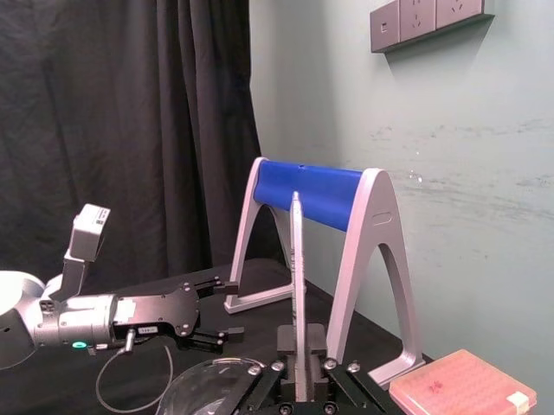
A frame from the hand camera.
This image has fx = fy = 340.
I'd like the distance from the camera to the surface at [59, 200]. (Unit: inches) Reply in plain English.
The surface at [59, 200] lies at roughly 45.6in from the camera.
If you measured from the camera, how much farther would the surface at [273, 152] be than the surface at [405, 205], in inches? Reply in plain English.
The distance from the camera to the surface at [273, 152] minus the distance to the surface at [405, 205] comes out to 21.9in.
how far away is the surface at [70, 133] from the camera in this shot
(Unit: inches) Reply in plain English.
The picture puts the surface at [70, 133] at a depth of 44.3in.
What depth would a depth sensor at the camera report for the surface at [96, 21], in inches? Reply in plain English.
The camera sees the surface at [96, 21] at a depth of 42.4in.
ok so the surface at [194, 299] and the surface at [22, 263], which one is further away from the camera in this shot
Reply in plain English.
Of the surface at [194, 299] and the surface at [22, 263], the more distant from the viewpoint is the surface at [22, 263].
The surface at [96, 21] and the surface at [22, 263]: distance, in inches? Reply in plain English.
Between the surface at [96, 21] and the surface at [22, 263], the distance is 33.5in.
